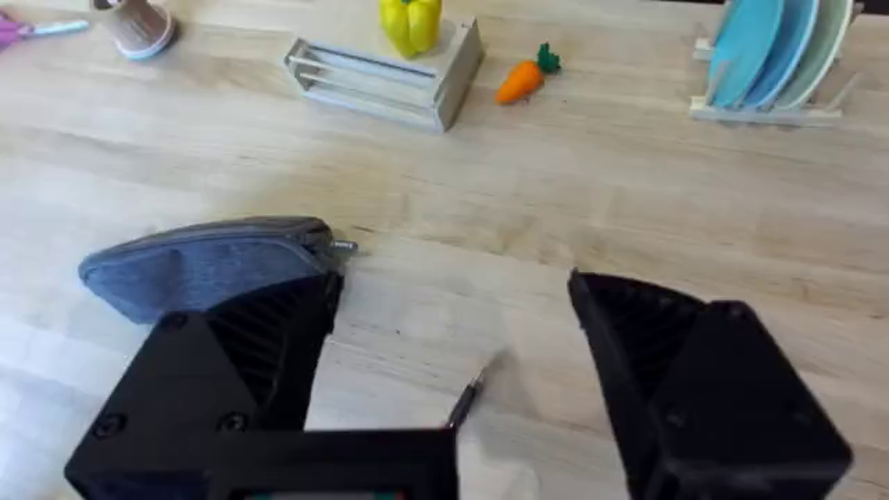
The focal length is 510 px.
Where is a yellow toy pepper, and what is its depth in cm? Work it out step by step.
Location: (411, 20)
Edge pixels: (384, 29), (438, 29)
Size in pixels = 438 − 384 = 54 px
Real size ≈ 5.1 cm
Depth = focal length × real size / size in pixels = 510 × 5.1 / 54 = 48.2 cm
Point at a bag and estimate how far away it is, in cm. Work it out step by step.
Location: (184, 268)
Edge pixels: (97, 293), (331, 234)
Size in pixels = √((331 − 97)² + (293 − 234)²) = 241 px
Real size ≈ 23.4 cm
Depth = focal length × real size / size in pixels = 510 × 23.4 / 241 = 49.5 cm
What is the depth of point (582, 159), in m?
0.51
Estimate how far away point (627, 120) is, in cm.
51.7
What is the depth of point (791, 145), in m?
0.48
